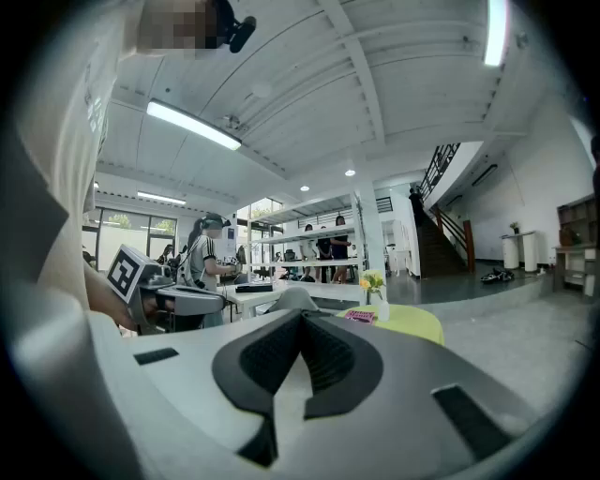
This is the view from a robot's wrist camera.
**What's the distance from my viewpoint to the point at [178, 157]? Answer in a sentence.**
The z-distance from the camera to the point at [178, 157] is 187.0 centimeters.

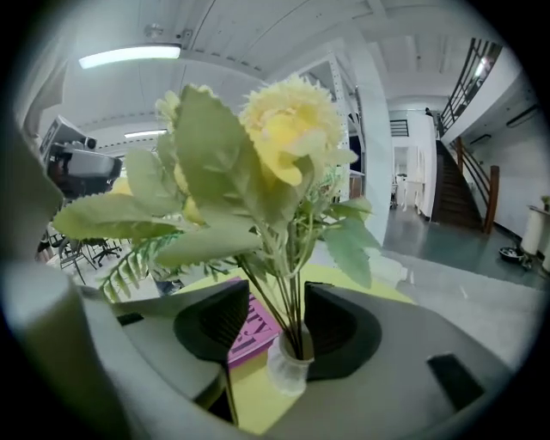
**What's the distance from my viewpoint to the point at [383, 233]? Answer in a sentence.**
The z-distance from the camera to the point at [383, 233] is 95.7 centimeters.

